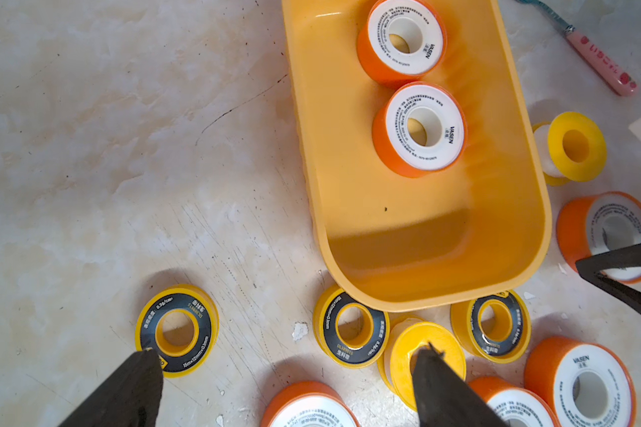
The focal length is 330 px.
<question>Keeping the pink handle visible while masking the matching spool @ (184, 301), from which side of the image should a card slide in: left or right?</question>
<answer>left</answer>
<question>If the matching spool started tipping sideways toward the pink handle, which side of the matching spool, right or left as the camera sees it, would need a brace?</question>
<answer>right</answer>
